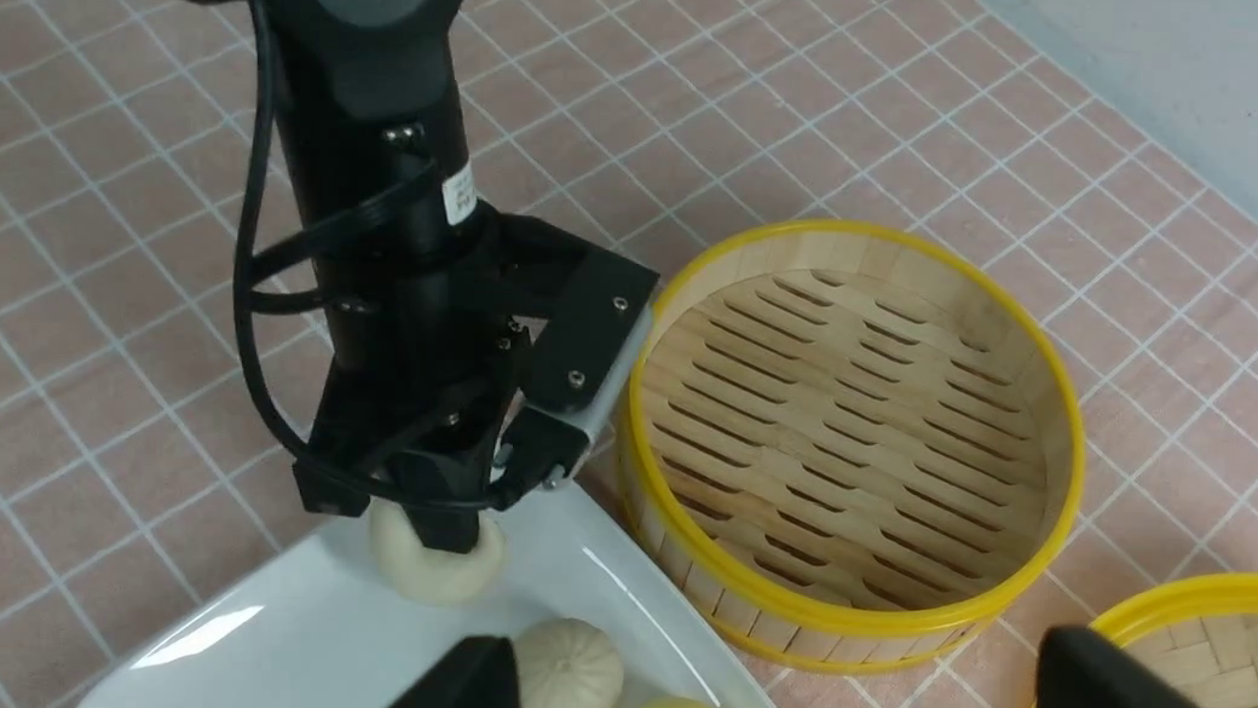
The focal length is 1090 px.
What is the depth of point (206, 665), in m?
0.478
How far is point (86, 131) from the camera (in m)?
0.630
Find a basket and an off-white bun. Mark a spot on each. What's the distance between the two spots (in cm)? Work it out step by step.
Basket: pixel (854, 429), depth ≈ 56.3 cm
Off-white bun: pixel (434, 576), depth ≈ 48.5 cm
Gap across the image ≈ 20.5 cm
Depth gap = 56.3 − 48.5 = 7.8 cm
Straight-line distance = √(gap across the image² + depth gap²) = √(20.5² + 7.8²) = 21.9 cm
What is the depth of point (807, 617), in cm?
47.4
